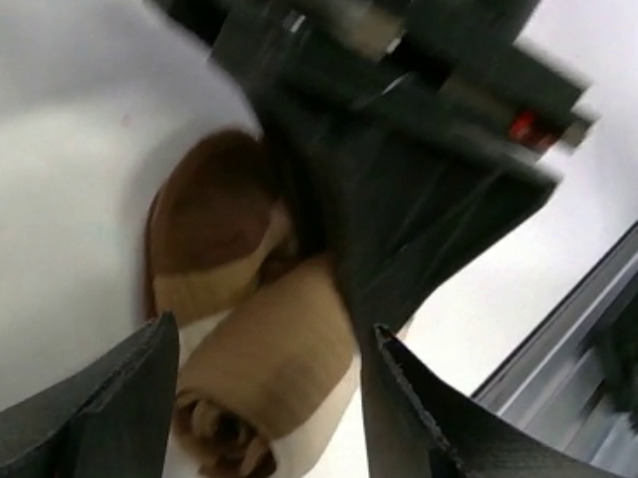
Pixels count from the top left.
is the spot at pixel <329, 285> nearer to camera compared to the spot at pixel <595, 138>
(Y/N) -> Y
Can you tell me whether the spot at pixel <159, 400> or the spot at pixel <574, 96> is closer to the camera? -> spot at pixel <159, 400>
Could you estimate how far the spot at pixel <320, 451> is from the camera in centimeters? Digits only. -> 18.7
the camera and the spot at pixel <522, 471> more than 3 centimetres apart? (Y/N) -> Y
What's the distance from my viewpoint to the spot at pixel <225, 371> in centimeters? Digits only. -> 18.0
